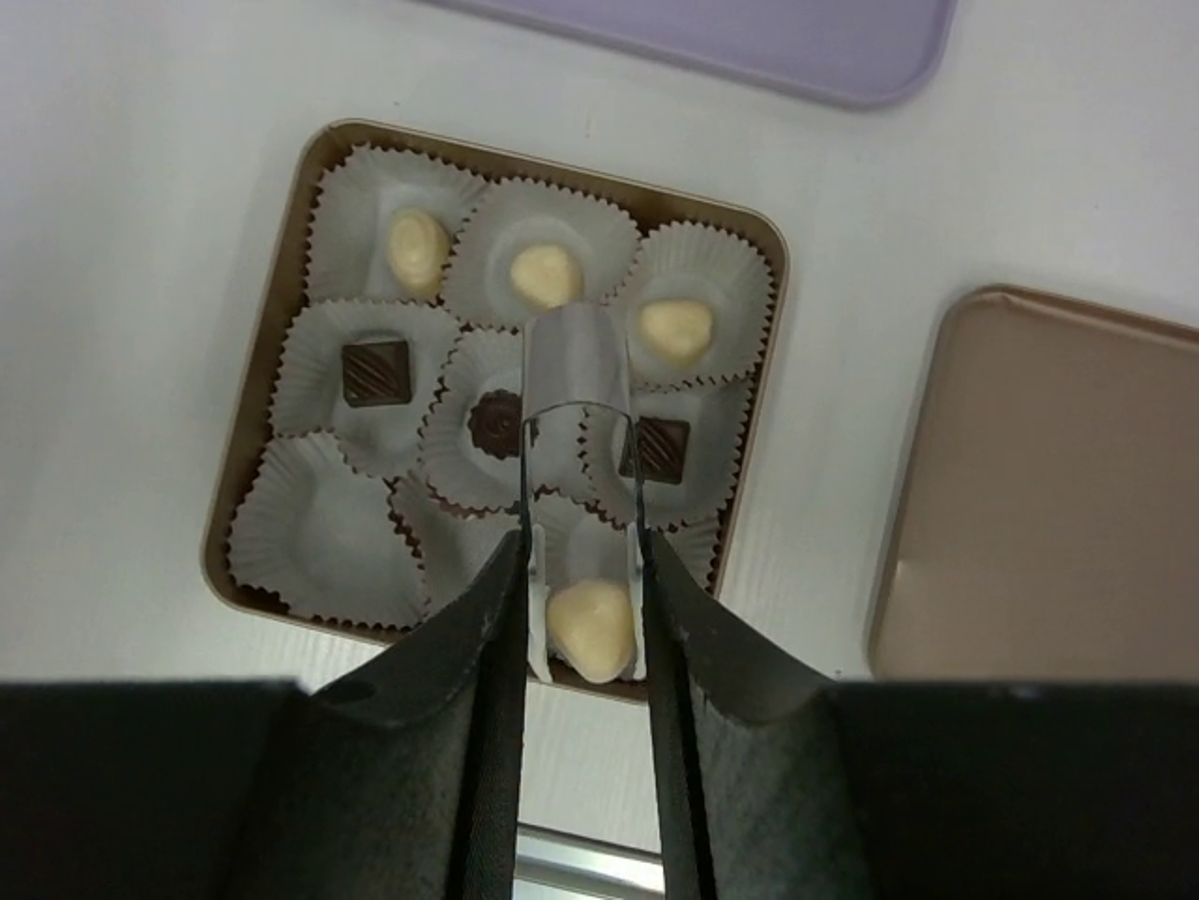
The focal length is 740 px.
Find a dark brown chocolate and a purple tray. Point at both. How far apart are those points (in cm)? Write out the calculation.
Dark brown chocolate: at (377, 375), depth ≈ 29.9 cm
Purple tray: at (838, 51), depth ≈ 32.3 cm
Gap in the image plane ≈ 24.6 cm
Depth gap = 32.3 - 29.9 = 2.4 cm
Straight-line distance = √(gap in the image plane² + depth gap²) = √(24.6² + 2.4²) = 24.7 cm
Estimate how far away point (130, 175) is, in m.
0.320
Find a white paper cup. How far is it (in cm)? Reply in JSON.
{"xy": [377, 182], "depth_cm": 30.3}
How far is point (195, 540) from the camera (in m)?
0.313
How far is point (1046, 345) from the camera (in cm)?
31.8
